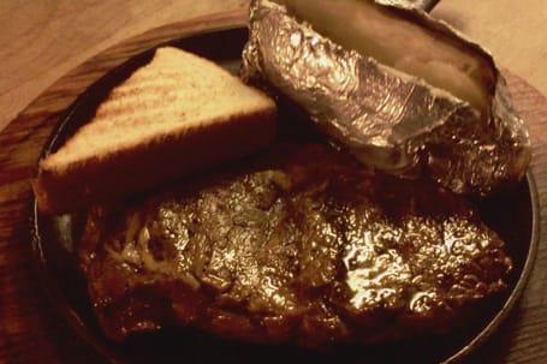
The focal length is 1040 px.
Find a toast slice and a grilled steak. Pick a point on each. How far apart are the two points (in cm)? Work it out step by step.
Toast slice: at (158, 133), depth: about 51.3 cm
Grilled steak: at (292, 254), depth: about 47.5 cm
Gap across the image: about 8.8 cm
Depth gap = 51.3 - 47.5 = 3.8 cm
Total distance = sqrt(gap across the image^2 + depth gap^2) = sqrt(8.8^2 + 3.8^2) = 9.6 cm
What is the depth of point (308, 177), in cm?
50.5
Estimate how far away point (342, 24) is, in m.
0.521
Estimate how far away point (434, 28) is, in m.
0.502
